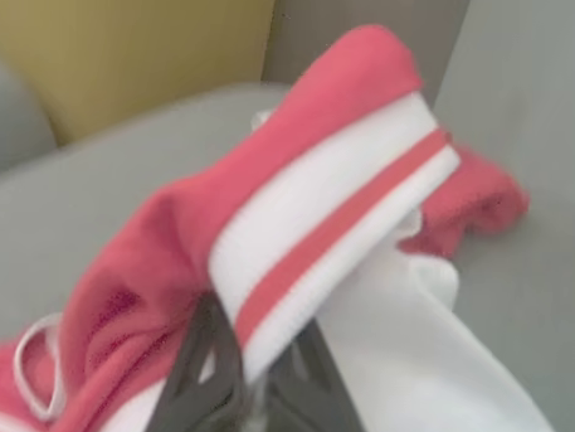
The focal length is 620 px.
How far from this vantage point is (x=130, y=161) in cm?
44.1

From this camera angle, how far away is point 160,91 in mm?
707

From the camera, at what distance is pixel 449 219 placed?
15.68 inches

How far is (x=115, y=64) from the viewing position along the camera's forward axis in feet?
2.149

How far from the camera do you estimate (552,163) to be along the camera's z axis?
3.281 feet

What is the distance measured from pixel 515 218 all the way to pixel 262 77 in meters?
0.540

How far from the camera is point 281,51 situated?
2.916 feet

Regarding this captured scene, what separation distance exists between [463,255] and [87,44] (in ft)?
1.474

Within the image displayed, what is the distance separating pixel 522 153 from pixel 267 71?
0.436 metres

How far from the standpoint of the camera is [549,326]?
38.2 cm

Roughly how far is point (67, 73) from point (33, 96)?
45mm

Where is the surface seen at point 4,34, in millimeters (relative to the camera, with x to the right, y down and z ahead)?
(-322, -207, 688)

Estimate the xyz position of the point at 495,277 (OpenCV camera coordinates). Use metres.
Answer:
(0.135, 0.041, 0.409)

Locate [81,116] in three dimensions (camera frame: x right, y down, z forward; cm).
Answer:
(-23.4, -11.3, 68.8)

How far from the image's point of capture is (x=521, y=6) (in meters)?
0.934

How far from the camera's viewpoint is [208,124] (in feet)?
1.700
